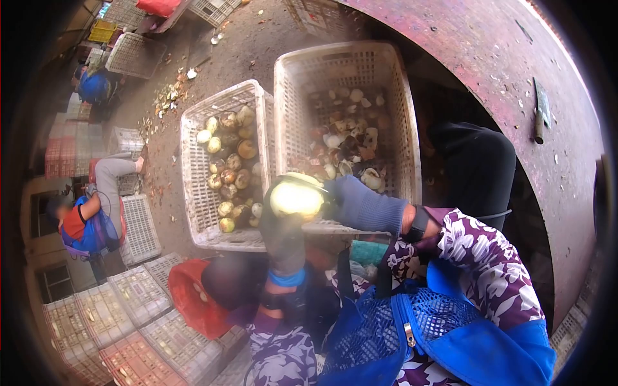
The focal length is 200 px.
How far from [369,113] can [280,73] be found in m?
0.36

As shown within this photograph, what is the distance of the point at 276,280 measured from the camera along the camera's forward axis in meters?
0.30

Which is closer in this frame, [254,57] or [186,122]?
[186,122]

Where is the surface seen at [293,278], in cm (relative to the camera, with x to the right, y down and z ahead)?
(-2.4, 12.2, 30.7)

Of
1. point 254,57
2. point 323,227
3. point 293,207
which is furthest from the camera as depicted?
point 254,57

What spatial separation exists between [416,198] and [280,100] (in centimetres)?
42.8

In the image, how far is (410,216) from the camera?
0.836 ft

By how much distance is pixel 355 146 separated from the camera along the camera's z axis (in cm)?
66.5

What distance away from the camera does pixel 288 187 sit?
0.893 ft

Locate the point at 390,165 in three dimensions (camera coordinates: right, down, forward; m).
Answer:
(0.300, -0.138, 0.672)

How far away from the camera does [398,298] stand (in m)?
0.24

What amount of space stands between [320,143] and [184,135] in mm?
511

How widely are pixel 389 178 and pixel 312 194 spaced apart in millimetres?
498

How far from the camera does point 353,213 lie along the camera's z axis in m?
0.27

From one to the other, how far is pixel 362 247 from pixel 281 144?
1.098ft

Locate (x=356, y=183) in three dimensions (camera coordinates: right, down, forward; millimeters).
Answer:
(70, -28, 281)

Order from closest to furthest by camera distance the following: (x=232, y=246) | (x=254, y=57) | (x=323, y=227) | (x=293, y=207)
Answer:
(x=293, y=207) < (x=323, y=227) < (x=232, y=246) < (x=254, y=57)

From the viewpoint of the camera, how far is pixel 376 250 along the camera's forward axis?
1.468 feet

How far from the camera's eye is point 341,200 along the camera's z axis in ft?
0.92

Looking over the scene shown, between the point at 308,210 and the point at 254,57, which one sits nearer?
the point at 308,210

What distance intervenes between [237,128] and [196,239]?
0.44 metres

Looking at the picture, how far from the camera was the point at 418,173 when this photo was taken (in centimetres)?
40.3

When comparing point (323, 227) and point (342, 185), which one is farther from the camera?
point (323, 227)
